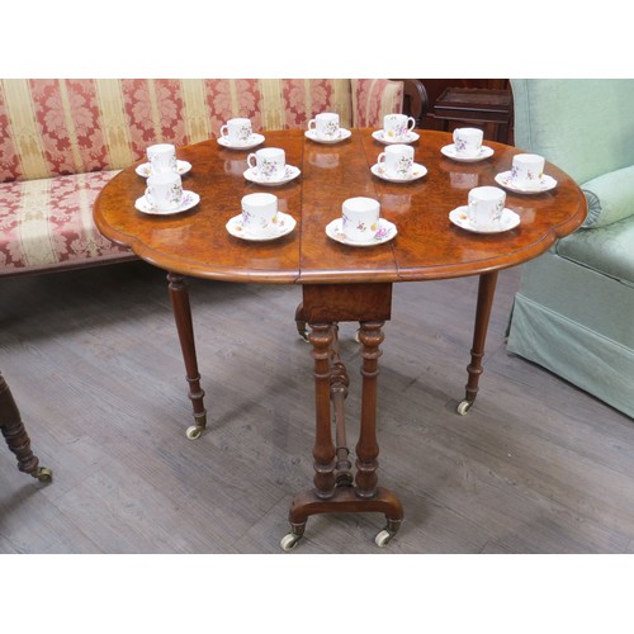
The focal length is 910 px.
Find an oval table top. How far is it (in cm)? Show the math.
Pixel: (322, 204)
Edge pixels: (94, 216), (585, 212)
Size in the image = √((585 - 94)² + (216 - 212)²) = 491 px
Physical size ≈ 88.2 cm
Distance = focal length · physical size / size in the image = 910 · 88.2 / 491 = 163.5 cm
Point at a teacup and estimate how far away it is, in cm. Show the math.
Pixel: (486, 207)
Edge pixels: (479, 228), (491, 187)
Size in the image = √((491 - 479)² + (228 - 187)²) = 43 px
Physical size ≈ 7.4 cm
Distance = focal length · physical size / size in the image = 910 · 7.4 / 43 = 156.6 cm
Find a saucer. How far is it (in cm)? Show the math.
Pixel: (468, 226)
Edge pixels: (449, 218), (519, 223)
Size in the image = √((519 - 449)² + (223 - 218)²) = 70 px
Physical size ≈ 12.3 cm
Distance = focal length · physical size / size in the image = 910 · 12.3 / 70 = 159.9 cm
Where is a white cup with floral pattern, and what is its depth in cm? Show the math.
Pixel: (260, 214)
Edge pixels: (258, 193), (261, 236)
Size in the image = √((261 - 258)² + (236 - 193)²) = 43 px
Physical size ≈ 7.4 cm
Distance = focal length · physical size / size in the image = 910 · 7.4 / 43 = 156.6 cm
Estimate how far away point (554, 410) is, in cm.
215.2
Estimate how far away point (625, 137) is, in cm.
215.3
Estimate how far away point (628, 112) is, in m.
2.151
